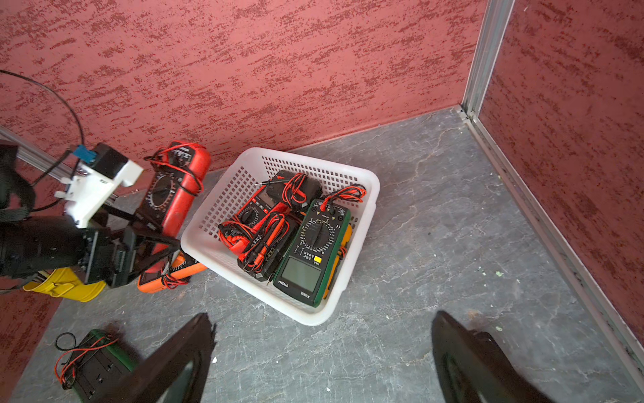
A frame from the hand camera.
<question>Would the red multimeter at (181, 195) be farther from the viewpoint than the point at (211, 274)? (yes/no)</question>
<answer>No</answer>
